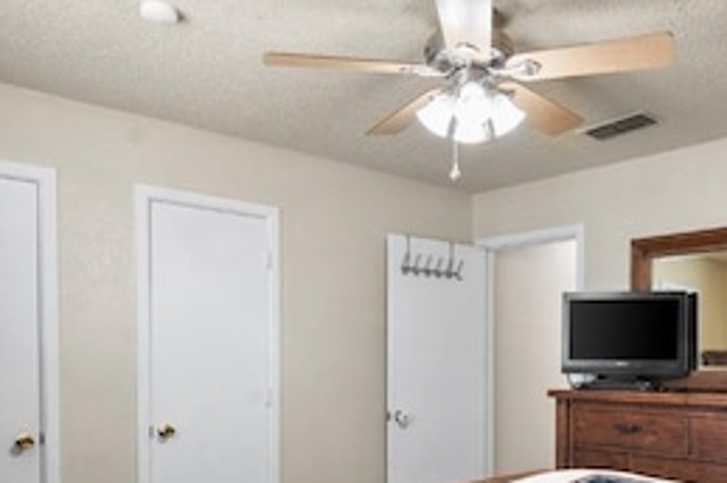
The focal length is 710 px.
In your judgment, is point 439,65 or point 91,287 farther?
point 91,287

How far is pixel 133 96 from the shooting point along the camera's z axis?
11.7 ft

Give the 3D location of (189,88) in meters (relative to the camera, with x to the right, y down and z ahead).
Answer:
(-0.70, -0.61, 3.40)

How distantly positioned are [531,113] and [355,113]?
119 centimetres

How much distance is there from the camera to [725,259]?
11.7ft

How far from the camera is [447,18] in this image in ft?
6.89

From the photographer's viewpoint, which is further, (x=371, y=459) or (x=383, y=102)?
(x=371, y=459)

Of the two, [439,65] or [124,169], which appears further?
[124,169]

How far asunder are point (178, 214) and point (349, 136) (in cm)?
95

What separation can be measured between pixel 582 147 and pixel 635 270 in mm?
764

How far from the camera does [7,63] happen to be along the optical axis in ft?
10.7

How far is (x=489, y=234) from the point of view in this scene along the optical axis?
16.2 feet

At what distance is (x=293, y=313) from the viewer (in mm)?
4165

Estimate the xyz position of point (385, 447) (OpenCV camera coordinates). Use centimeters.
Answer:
(16, 131, 437)

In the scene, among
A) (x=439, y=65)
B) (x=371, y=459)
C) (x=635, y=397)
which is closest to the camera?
(x=439, y=65)

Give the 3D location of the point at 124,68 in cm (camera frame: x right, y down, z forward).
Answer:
(-90, -64, 323)

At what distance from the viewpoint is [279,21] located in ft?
8.78

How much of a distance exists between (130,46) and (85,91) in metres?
0.63

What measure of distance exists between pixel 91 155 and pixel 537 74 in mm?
2269

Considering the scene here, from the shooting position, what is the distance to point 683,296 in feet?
11.4

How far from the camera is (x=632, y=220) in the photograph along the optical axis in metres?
4.05

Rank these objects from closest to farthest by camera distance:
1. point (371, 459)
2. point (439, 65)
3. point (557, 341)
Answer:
1. point (439, 65)
2. point (371, 459)
3. point (557, 341)

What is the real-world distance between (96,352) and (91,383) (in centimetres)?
15
